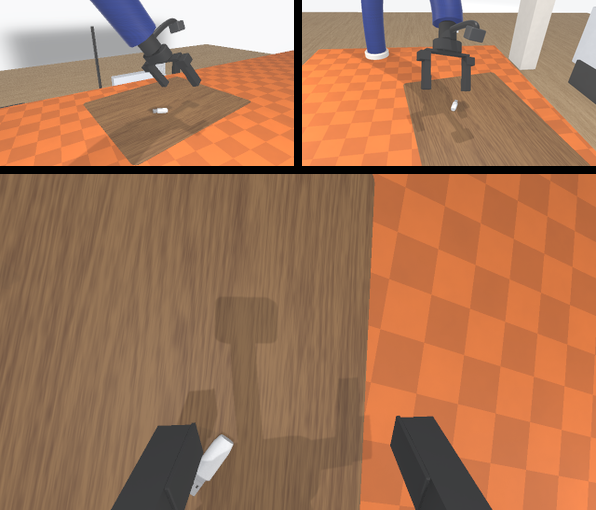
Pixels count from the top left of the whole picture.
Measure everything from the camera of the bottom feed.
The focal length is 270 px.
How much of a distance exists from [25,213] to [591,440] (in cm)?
54.8

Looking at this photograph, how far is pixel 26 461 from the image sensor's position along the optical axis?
16.1cm

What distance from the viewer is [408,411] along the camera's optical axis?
0.239m

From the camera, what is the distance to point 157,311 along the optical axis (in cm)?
18.9

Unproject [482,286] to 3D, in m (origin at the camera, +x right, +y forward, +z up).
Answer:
(0.186, 0.277, 0.056)

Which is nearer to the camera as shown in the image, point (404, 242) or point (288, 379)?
point (288, 379)

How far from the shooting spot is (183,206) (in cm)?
20.0

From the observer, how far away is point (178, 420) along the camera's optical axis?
186 millimetres

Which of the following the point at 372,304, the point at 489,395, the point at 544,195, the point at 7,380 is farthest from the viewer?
the point at 544,195

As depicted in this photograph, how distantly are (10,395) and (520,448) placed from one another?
0.413 meters

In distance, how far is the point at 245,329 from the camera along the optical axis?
0.672 feet

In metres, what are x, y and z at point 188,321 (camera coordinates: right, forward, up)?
(-0.077, 0.194, 0.014)

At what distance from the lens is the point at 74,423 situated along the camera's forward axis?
0.169 meters

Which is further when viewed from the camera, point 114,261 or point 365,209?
point 365,209

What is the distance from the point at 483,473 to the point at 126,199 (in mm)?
373

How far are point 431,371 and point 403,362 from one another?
0.031m

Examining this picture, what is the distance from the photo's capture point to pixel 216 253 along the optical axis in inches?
8.02
